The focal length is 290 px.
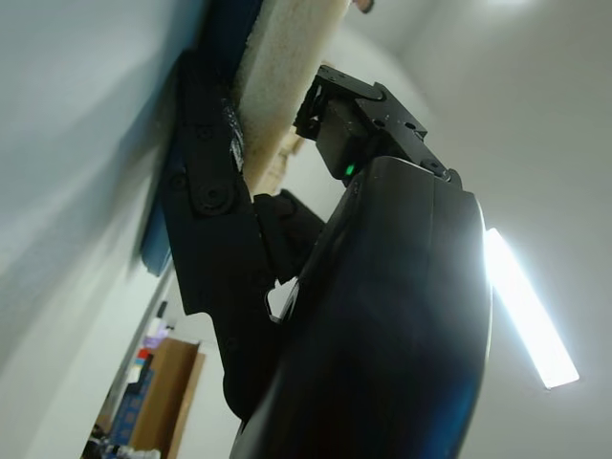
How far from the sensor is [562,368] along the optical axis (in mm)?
1652

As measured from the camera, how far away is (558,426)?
5.224 feet

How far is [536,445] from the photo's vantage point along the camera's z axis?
1.668m

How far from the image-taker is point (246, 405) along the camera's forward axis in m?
0.066

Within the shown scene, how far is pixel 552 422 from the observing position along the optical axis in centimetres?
163.0

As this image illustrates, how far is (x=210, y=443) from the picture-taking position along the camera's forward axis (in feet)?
7.199

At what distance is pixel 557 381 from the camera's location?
65.51 inches

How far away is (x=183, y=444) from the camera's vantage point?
212.5 cm
